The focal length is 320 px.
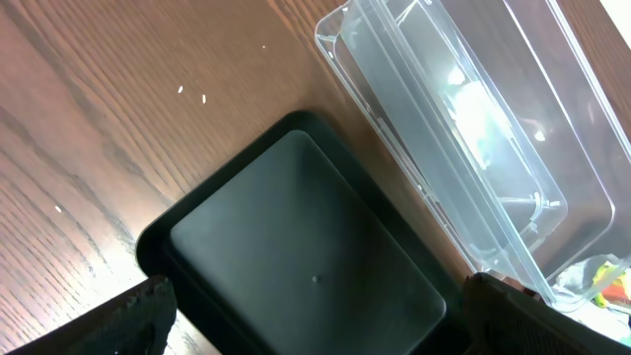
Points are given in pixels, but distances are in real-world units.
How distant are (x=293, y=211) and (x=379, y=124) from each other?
123mm

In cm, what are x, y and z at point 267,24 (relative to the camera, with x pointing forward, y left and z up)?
(31.0, 4.9, 15.0)

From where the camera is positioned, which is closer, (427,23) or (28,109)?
(28,109)

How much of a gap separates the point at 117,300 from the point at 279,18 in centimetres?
30.0

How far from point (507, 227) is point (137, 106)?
32.3 cm

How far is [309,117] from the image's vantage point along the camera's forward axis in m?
0.309

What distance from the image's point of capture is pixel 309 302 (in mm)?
302

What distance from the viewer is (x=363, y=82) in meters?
0.323

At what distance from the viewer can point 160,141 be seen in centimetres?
28.5

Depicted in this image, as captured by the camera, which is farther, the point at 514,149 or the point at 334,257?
the point at 514,149

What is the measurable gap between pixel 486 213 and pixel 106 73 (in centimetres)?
34.4

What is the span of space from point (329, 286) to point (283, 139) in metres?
0.147

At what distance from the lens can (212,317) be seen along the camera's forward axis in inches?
11.23

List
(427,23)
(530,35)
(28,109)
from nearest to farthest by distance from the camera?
(28,109) → (427,23) → (530,35)

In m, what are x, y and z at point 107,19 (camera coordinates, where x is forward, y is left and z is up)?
(0.280, 0.186, 0.141)

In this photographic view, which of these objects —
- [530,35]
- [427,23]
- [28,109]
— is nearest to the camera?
[28,109]

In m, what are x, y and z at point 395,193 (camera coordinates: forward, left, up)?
(0.327, -0.080, -0.016)

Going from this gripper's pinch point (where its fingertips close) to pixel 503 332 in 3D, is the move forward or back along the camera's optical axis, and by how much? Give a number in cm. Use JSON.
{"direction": "back", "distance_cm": 2.5}

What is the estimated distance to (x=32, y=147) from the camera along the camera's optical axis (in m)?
0.264

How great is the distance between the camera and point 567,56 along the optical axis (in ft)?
1.253

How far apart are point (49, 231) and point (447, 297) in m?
0.373

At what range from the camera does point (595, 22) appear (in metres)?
0.392

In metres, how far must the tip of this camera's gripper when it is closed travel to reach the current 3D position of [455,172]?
0.214

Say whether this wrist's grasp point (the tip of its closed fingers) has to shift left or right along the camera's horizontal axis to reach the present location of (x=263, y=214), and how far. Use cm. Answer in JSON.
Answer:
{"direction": "left", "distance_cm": 4.9}

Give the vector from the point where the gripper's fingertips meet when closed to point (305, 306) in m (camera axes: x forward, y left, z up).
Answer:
(0.206, 0.011, -0.087)

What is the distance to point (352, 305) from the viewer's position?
1.019 feet
